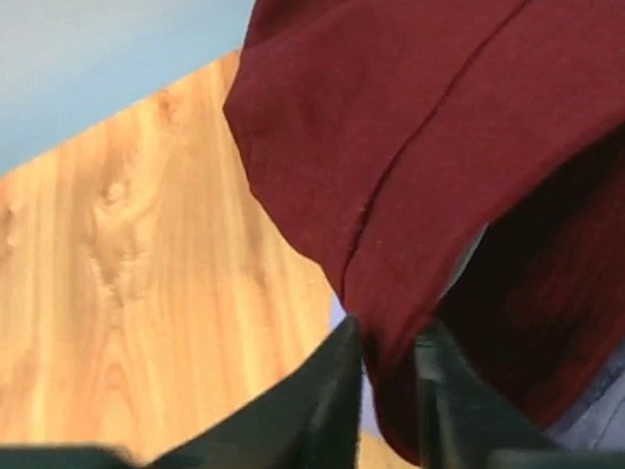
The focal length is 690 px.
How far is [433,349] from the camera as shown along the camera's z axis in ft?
0.39

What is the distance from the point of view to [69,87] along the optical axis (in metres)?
0.48

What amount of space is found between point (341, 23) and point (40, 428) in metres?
0.26

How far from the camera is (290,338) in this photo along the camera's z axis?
11.89 inches

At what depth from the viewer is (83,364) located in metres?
0.36

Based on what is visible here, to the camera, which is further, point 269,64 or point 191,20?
point 191,20

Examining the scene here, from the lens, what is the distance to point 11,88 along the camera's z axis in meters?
0.48

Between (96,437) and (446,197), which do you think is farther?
(96,437)

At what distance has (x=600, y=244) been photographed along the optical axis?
0.472ft

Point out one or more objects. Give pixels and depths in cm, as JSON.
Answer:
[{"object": "dark red hat", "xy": [501, 56], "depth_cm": 14.9}]

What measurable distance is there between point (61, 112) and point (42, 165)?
0.147 ft

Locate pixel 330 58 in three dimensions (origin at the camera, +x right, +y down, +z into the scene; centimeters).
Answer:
(0.6, -4.8, 19.1)

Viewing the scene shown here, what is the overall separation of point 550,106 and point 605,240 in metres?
0.03

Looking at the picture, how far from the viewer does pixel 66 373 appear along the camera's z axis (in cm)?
35.9

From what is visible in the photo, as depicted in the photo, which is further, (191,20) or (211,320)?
(191,20)

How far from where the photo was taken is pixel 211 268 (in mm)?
347

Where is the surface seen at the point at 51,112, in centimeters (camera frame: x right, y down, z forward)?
(-17.1, -8.1, 49.2)

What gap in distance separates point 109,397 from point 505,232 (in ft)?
0.79
